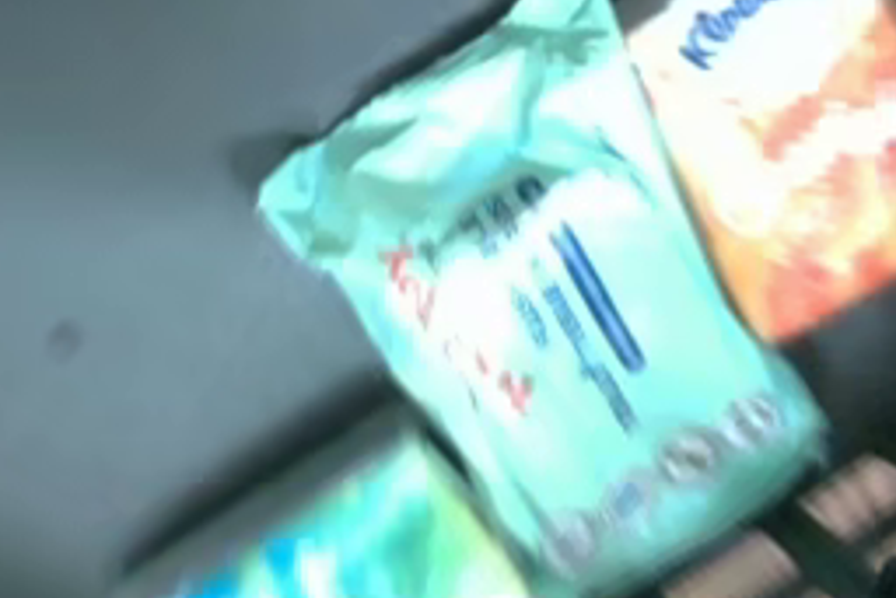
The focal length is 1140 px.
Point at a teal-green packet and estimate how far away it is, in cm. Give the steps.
Location: (481, 204)
Edges: (416, 75), (737, 521)
Size in the image = √((737 - 416)² + (521 - 75)²) = 550 px
Real size ≈ 11.8 cm
Distance from the camera = focal length · real size / size in the image = 1140 · 11.8 / 550 = 24.5 cm
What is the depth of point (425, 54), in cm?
24.2
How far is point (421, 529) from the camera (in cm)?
23.5
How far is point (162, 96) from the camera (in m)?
0.237
